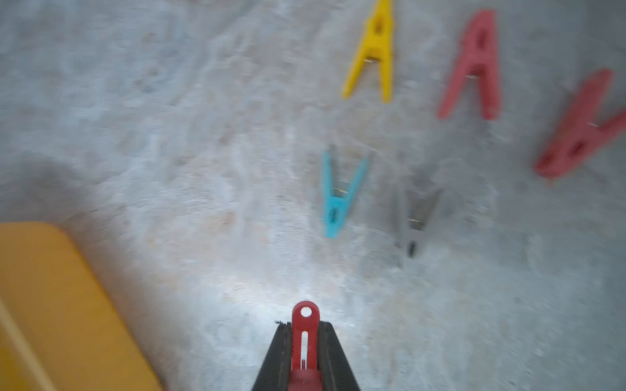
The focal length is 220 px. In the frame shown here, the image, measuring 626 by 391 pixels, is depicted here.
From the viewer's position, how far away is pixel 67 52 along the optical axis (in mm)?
207

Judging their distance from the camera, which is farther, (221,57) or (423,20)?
(221,57)

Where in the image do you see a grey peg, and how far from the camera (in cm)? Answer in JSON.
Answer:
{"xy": [415, 217], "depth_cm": 15.5}

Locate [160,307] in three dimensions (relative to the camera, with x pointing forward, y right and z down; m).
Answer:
(0.208, -0.135, 0.088)

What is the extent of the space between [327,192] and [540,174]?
0.133 meters

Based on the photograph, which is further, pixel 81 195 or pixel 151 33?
pixel 81 195

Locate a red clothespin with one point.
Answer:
(305, 313)

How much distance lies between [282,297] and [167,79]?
198 mm

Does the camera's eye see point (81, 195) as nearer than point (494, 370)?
No

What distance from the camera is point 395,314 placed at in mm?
164

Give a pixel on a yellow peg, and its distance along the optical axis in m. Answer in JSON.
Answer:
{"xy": [374, 54], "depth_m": 0.145}

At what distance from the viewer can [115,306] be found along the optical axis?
0.713 feet

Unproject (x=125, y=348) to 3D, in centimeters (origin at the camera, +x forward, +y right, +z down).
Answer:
(19.1, -15.6, 11.4)

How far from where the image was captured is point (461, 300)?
0.502ft

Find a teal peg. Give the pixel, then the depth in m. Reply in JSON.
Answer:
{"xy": [338, 199], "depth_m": 0.158}

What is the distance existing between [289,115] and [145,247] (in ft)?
0.570

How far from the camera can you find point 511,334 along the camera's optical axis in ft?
0.487

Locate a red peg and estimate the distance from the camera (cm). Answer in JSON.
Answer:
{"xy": [474, 67], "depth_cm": 13.2}

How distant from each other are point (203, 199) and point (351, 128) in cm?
13.3

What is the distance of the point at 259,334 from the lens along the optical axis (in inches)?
7.44

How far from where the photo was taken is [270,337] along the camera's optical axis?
7.36 inches

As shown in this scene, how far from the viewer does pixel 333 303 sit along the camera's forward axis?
17.3 centimetres
